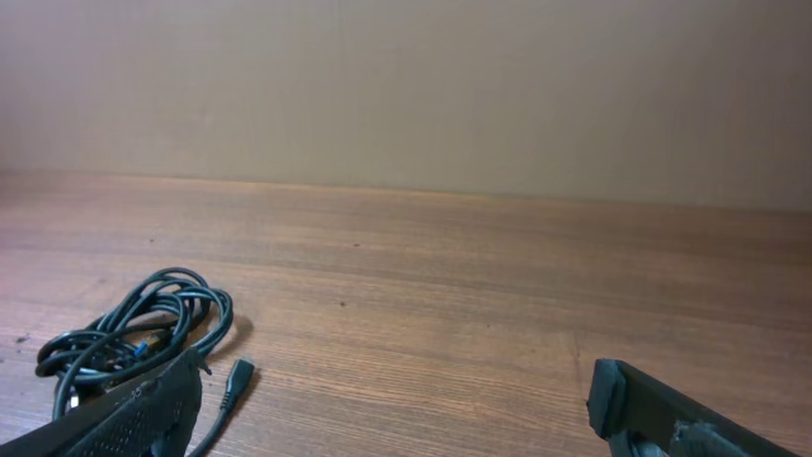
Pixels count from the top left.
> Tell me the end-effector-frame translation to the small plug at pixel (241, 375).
12.2 centimeters left; 15.9 centimeters down; 16.3 centimeters forward
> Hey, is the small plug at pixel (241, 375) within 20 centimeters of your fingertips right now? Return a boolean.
False
